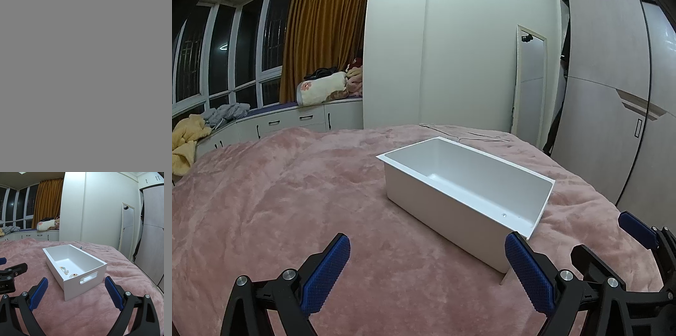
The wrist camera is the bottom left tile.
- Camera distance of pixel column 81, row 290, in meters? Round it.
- It's about 0.25 m away.
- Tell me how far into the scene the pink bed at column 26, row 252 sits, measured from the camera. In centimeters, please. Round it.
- 47 cm.
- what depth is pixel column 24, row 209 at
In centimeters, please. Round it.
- 174 cm, roughly.
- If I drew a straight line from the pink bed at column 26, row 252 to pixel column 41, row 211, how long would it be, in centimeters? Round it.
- Just about 190 cm.
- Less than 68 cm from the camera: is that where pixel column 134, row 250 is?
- no
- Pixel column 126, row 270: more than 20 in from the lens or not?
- no
